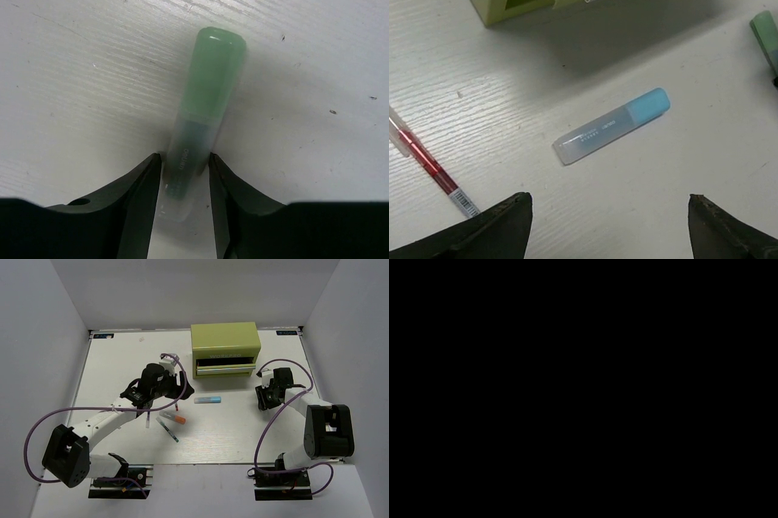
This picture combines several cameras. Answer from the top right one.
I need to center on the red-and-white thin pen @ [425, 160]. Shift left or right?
My answer: left.
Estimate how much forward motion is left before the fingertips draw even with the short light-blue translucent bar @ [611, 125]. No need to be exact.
Still 5 inches.
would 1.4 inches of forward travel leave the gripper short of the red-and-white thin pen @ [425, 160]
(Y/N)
Y
